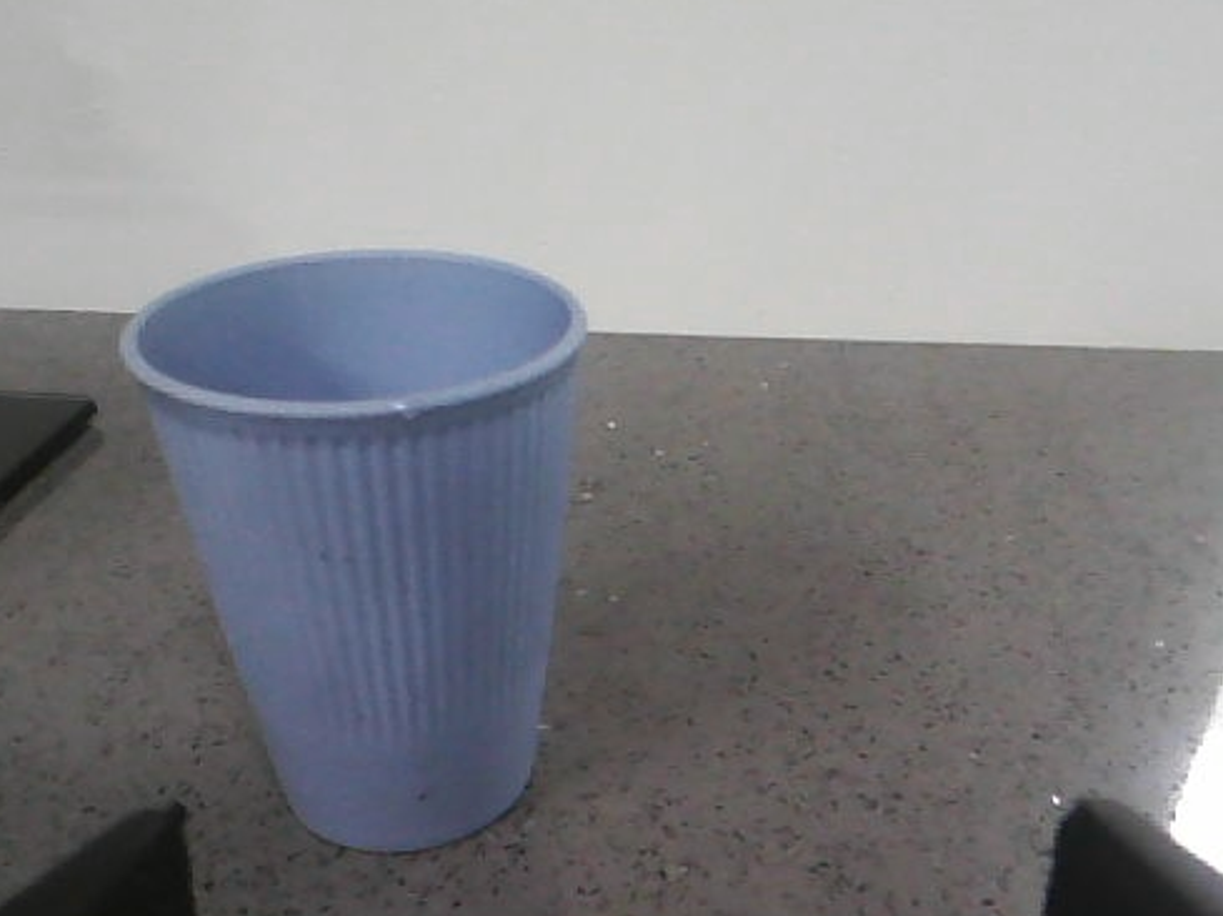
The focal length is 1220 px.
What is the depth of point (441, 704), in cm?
23.7
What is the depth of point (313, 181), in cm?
50.8
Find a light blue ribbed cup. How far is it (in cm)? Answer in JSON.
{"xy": [363, 409], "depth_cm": 19.6}
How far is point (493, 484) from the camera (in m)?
0.211
